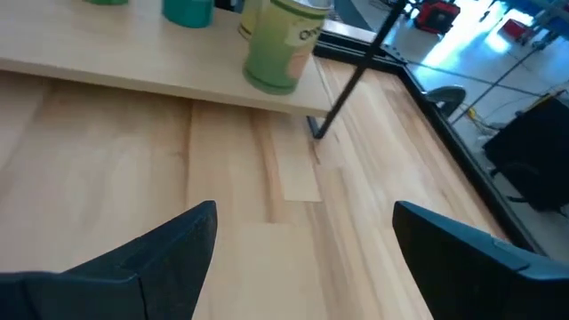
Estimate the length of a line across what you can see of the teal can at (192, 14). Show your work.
Real span ≈ 5.9 cm
Endpoints: (163, 14), (212, 14)
Span in the image = 212 - 163 = 49 px
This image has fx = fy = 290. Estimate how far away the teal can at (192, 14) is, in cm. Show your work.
Depth = focal length × real span / span in the image = 290 × 5.9 / 49 = 34.9 cm
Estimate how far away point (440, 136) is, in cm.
47.5
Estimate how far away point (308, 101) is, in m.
0.336
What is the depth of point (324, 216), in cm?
29.4
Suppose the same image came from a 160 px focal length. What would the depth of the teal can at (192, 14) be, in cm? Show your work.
Depth = focal length × real span / span in the image = 160 × 5.9 / 49 = 19.3 cm
